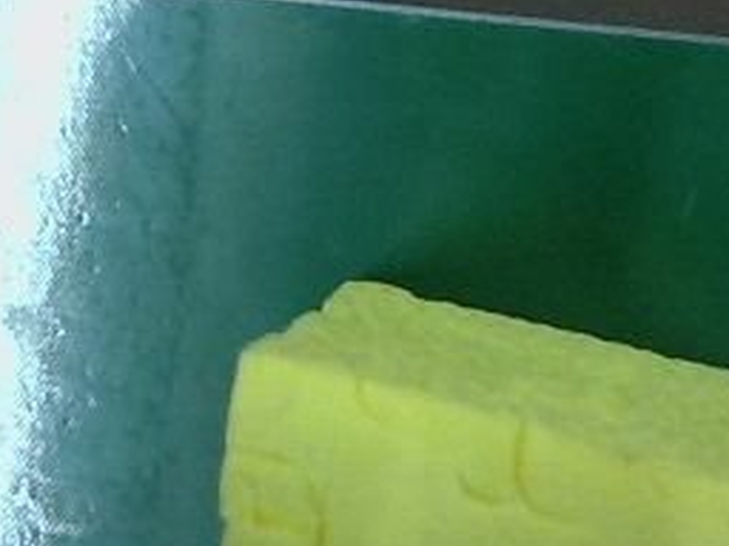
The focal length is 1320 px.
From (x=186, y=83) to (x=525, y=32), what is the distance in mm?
52

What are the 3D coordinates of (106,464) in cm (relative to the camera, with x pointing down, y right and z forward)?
(3.0, -4.1, 21.1)

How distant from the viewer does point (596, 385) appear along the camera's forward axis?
17.0cm

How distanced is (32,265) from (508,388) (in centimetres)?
8.6

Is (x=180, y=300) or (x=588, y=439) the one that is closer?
(x=588, y=439)

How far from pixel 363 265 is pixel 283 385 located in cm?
4.8

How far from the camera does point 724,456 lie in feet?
0.504

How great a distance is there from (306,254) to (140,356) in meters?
0.031

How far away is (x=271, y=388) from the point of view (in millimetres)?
154

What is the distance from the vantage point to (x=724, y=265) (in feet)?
0.620

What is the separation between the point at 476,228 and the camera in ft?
0.641

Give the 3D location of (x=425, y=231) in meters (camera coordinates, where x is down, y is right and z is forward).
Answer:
(-0.006, 0.009, 0.196)

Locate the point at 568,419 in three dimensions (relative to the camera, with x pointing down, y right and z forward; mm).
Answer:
(17, 23, 154)

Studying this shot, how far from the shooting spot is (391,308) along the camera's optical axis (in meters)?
0.186

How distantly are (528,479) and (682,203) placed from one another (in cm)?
5.8

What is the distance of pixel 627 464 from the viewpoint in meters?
0.147

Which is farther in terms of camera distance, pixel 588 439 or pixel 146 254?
pixel 146 254

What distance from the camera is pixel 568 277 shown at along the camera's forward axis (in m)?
0.193

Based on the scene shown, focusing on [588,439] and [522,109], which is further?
[522,109]

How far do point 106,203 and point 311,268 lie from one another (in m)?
0.034

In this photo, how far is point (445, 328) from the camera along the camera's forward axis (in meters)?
0.181
